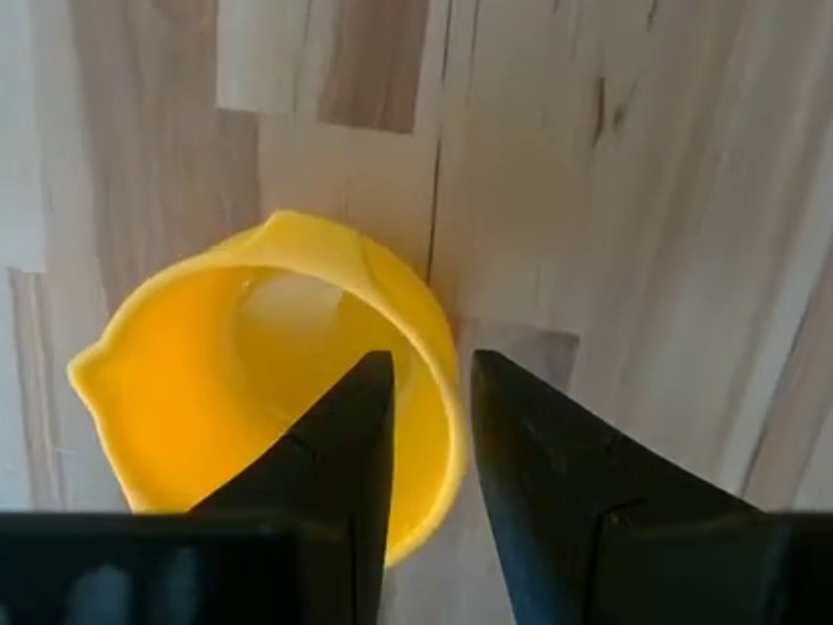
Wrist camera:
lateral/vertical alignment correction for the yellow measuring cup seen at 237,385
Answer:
Left: 0.045 metres, down: 0.026 metres.
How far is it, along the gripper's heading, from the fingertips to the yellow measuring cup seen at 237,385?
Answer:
0.044 metres.
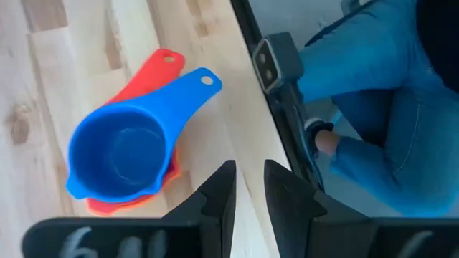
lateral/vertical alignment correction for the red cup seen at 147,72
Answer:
Left: 0.082 metres, up: 0.035 metres.
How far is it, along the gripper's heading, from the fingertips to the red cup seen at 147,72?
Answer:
0.105 metres.
